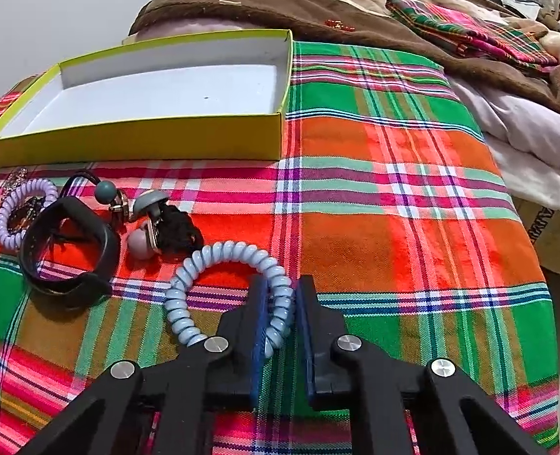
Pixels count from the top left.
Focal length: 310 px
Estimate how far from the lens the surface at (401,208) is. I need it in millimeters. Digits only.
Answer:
153
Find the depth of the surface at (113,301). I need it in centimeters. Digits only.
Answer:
13
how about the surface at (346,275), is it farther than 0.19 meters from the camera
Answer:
no
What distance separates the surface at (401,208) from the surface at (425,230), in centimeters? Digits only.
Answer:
2
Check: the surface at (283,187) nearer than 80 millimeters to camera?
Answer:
no
